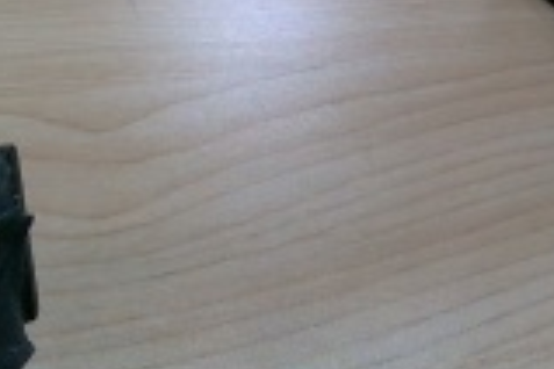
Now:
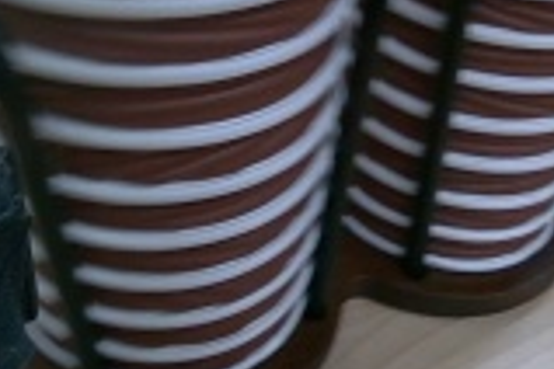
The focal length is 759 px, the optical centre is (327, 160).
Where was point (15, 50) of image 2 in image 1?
out of view
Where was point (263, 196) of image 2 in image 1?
out of view
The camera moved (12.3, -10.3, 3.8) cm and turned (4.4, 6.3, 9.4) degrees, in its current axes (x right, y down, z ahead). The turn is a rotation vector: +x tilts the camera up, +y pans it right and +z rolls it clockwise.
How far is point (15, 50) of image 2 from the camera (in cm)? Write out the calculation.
Match in image 1: out of view, so can't triangulate
Depth by eye ≈ 12.9 cm
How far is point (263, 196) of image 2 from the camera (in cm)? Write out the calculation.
Match in image 1: out of view, so can't triangulate
Depth by eye ≈ 16.7 cm
